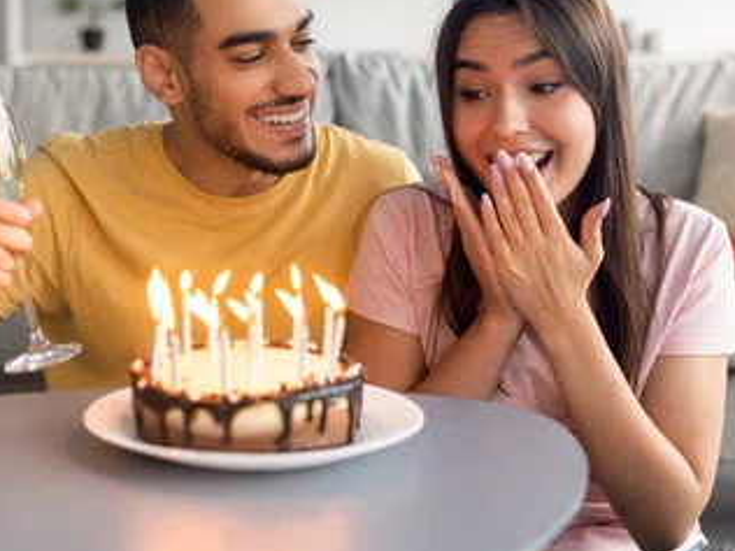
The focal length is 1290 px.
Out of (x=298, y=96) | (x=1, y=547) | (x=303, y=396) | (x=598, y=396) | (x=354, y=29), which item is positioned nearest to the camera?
(x=1, y=547)

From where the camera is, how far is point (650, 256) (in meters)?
1.35

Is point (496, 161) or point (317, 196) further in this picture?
point (317, 196)

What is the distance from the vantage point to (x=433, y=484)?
0.88 m

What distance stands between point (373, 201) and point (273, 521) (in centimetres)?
75

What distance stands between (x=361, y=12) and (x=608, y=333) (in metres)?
4.31

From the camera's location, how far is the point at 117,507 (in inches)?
32.4

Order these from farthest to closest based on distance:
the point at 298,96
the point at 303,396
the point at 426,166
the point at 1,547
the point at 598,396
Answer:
the point at 426,166 → the point at 298,96 → the point at 598,396 → the point at 303,396 → the point at 1,547

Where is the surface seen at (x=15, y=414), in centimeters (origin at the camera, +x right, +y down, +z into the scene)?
(-29, 11, 105)

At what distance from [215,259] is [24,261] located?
23 cm

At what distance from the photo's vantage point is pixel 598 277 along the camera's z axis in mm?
1361

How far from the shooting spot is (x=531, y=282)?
1.21 meters

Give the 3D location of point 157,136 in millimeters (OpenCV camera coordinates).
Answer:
(-274, -181, 1665)

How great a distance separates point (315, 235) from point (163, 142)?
0.25 metres

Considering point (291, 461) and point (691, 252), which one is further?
point (691, 252)

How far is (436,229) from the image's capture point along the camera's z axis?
4.65ft

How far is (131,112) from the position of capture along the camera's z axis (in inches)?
115

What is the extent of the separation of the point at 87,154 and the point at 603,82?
0.65 metres

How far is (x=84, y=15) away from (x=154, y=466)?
4.79 metres

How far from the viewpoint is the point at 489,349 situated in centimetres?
126

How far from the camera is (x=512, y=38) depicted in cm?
133

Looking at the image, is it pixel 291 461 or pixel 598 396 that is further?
pixel 598 396

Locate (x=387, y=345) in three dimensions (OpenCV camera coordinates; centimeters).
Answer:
(2, 7, 135)
